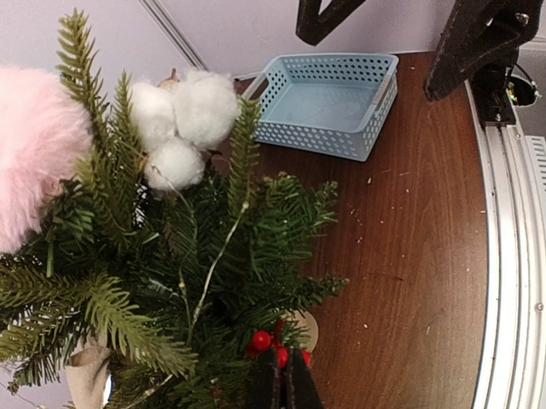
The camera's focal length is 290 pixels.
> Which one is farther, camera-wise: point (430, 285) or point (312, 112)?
Point (312, 112)
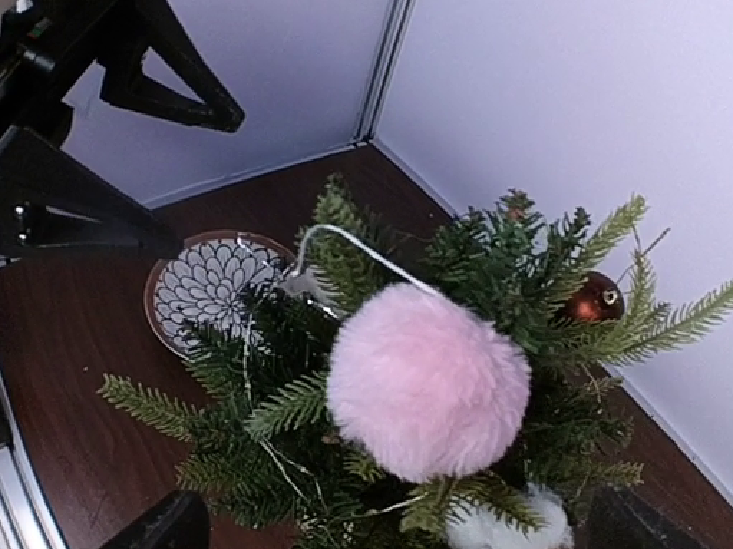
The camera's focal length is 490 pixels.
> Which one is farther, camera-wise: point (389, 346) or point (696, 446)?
Point (696, 446)
